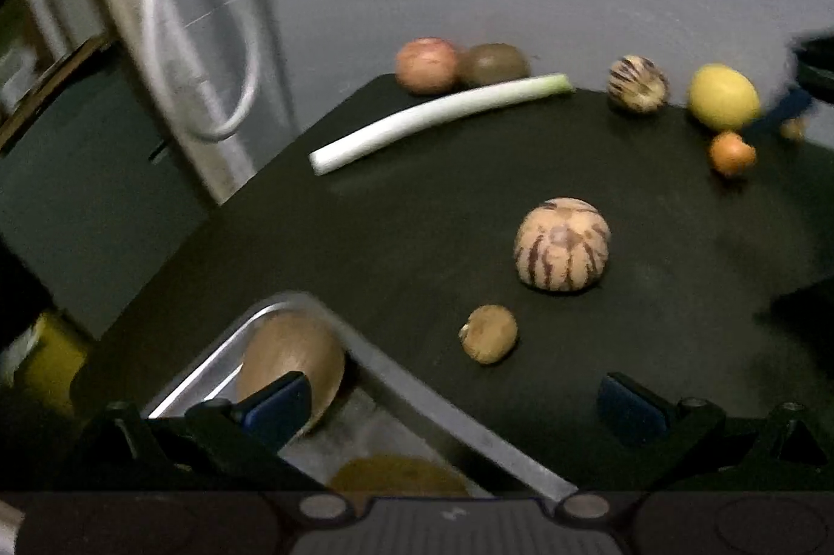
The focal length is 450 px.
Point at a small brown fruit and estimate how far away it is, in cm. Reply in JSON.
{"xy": [489, 334], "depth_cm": 21.4}
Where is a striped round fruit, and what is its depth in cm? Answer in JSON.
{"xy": [563, 239], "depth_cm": 22.1}
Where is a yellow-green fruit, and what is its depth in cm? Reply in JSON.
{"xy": [725, 99], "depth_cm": 29.0}
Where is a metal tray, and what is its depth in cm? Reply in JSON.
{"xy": [381, 411], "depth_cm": 22.0}
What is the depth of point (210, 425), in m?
0.084
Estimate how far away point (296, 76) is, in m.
0.595
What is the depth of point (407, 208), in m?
0.325
